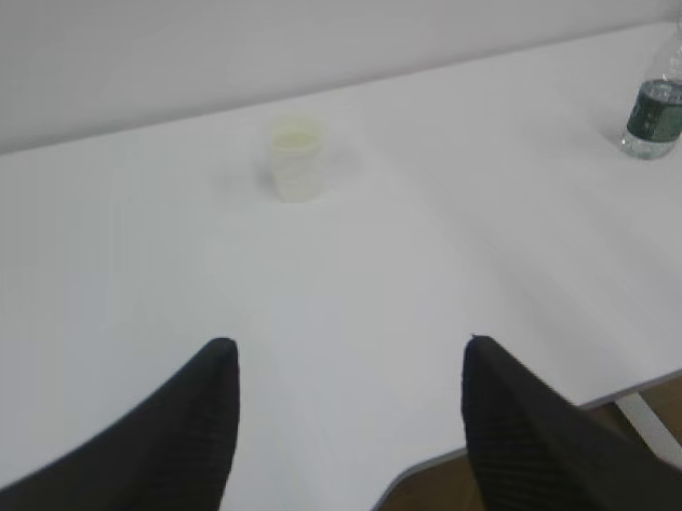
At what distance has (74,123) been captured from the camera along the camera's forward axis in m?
0.738

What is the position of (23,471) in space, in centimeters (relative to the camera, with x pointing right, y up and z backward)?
(-24.4, -16.6, -41.7)

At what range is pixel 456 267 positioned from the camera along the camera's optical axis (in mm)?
541

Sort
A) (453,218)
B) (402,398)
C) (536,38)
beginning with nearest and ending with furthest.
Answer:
(402,398) → (453,218) → (536,38)

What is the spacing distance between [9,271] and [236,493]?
0.356m

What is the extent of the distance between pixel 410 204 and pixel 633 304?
0.244 meters

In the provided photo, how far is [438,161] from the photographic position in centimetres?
66.5

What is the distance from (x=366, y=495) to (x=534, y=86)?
62.6cm

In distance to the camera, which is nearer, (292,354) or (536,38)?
(292,354)

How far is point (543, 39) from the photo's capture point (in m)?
0.871

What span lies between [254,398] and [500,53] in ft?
2.290

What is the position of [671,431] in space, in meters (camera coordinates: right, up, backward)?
(0.680, -0.362, -1.116)

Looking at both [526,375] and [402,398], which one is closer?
[526,375]

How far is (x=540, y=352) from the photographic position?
0.469 m

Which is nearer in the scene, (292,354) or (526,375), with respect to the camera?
(526,375)

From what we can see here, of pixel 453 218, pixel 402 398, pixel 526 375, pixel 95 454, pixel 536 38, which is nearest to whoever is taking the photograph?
pixel 95 454

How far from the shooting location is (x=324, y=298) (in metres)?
0.520

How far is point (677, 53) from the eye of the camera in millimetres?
574

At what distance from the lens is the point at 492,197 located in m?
0.612

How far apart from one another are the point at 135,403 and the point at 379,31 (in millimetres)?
598

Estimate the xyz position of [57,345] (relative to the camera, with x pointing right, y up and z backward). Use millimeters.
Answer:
(-261, -82, -497)

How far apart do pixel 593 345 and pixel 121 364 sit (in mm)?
416

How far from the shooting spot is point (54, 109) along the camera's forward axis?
0.715m
